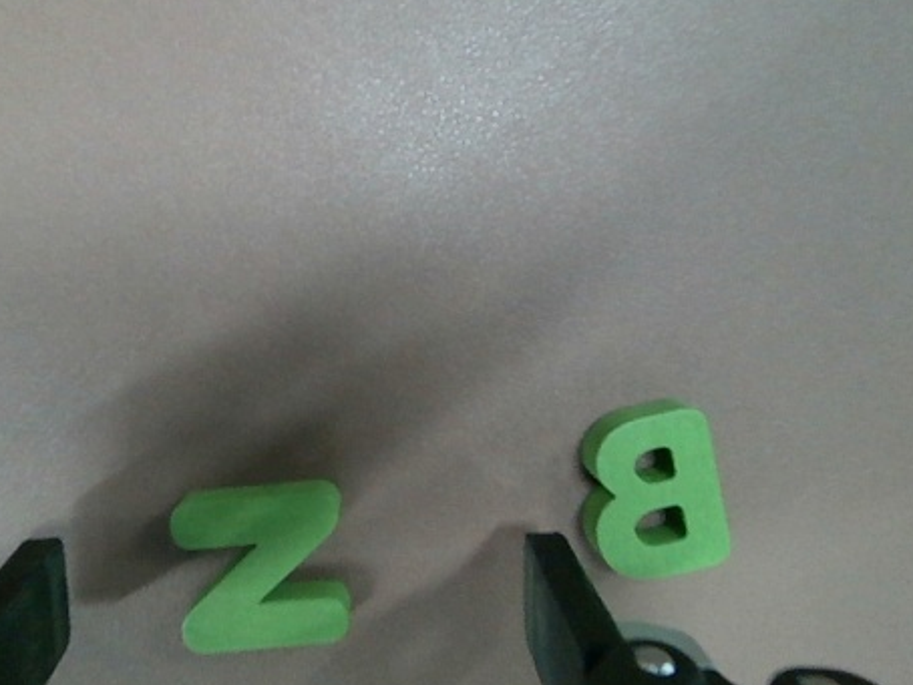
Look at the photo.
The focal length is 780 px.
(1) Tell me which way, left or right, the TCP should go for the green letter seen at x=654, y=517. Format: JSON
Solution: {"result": "right"}
